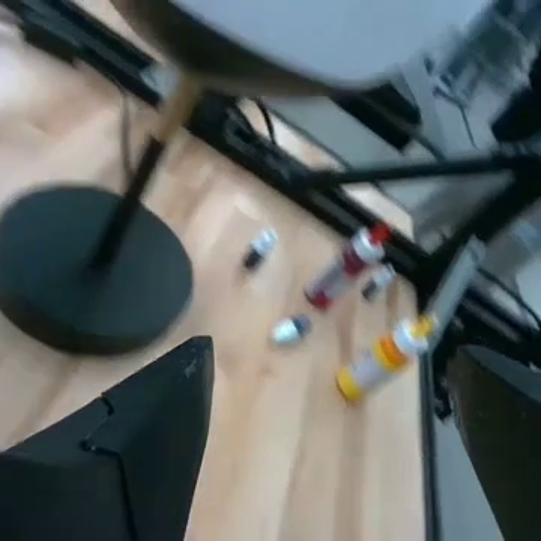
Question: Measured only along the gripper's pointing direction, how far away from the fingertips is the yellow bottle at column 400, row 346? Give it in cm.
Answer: Looks like 28 centimeters.

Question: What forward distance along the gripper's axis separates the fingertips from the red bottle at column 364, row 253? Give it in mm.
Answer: The red bottle at column 364, row 253 is 361 millimeters ahead.

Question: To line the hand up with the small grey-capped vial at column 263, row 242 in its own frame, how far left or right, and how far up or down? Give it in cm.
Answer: It's 4 centimeters left and 8 centimeters down.

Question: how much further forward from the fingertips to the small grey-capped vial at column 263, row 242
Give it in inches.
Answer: Close to 15 inches.

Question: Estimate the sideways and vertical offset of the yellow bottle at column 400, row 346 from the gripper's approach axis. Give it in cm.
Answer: It's 8 centimeters right and 15 centimeters down.

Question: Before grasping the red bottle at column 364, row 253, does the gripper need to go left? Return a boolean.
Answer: false

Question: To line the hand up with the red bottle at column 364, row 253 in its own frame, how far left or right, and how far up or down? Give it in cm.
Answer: You'd move 6 centimeters right and 9 centimeters down.

